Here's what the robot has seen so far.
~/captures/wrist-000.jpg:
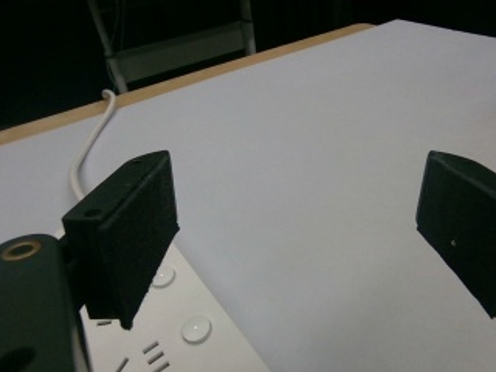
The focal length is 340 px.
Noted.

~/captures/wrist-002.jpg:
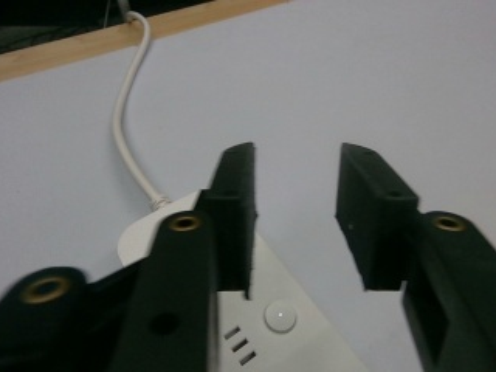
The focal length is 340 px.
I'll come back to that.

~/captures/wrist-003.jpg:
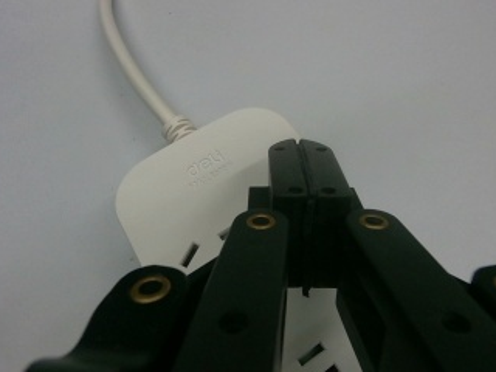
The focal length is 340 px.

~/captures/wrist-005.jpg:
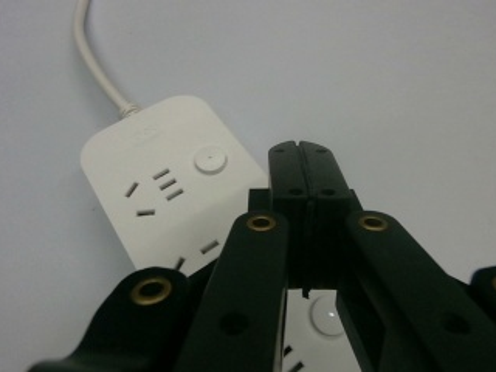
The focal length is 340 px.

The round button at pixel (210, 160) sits 15.7 cm from the camera.
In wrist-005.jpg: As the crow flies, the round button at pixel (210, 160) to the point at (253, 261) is 9.7 cm.
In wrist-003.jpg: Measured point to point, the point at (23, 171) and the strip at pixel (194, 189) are 9.5 cm apart.
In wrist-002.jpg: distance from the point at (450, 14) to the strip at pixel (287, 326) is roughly 46.5 cm
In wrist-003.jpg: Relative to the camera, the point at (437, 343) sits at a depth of 4.4 cm.
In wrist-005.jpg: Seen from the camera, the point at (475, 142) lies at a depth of 19.4 cm.
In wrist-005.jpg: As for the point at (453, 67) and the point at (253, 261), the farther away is the point at (453, 67).
